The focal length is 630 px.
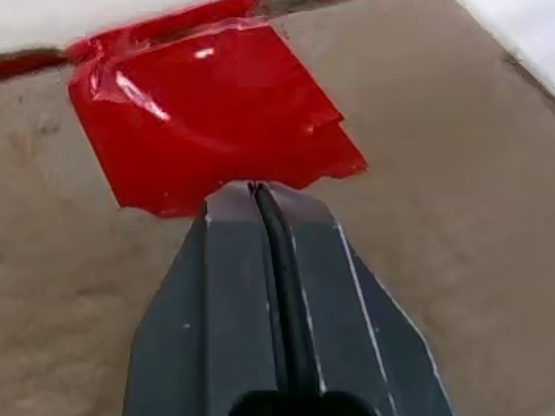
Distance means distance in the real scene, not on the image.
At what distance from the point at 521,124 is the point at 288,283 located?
7.8 cm

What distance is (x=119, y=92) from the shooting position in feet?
0.379

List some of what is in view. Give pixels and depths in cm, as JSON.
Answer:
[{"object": "tape", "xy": [207, 111], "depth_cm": 11.7}]

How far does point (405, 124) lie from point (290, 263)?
6.1 centimetres

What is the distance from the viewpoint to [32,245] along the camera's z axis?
0.096 meters

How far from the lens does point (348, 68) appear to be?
130 mm

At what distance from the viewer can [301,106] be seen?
12.2 cm

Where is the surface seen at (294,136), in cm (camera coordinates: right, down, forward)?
(0.3, -1.3, 11.7)

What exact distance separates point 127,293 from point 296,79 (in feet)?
0.186

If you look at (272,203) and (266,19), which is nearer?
(272,203)

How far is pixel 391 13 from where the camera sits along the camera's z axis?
0.462ft

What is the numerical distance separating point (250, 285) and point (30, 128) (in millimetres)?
62

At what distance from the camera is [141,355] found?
63 mm

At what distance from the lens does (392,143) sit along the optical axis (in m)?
0.121

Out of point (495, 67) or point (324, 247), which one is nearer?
point (324, 247)

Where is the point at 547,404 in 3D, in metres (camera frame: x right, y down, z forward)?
(0.039, 0.028, 0.098)

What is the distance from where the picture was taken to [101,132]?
11.0 cm

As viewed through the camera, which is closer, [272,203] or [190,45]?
[272,203]
